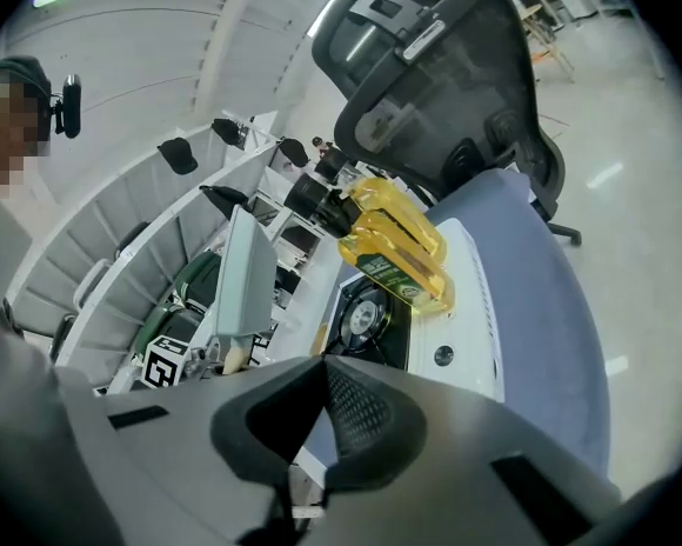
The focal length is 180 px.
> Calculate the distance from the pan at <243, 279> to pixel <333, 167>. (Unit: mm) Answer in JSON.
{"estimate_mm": 176}
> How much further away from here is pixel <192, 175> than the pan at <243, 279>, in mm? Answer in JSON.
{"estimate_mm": 817}
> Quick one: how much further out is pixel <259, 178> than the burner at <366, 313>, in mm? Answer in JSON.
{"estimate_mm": 1057}
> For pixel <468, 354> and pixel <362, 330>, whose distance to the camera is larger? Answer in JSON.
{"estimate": "pixel <362, 330>"}
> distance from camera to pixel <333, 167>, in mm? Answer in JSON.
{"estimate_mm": 177}
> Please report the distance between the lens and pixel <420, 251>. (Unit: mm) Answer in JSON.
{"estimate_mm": 173}
